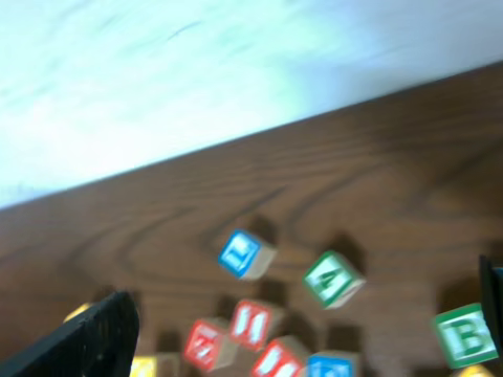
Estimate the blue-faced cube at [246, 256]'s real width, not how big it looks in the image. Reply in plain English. I'd put it at 1.6 inches.
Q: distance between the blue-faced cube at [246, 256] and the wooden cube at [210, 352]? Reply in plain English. ~3.1 inches
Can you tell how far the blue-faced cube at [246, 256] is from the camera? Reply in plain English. The blue-faced cube at [246, 256] sits about 11.0 inches away.
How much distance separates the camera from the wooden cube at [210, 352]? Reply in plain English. It's about 10.5 inches away.
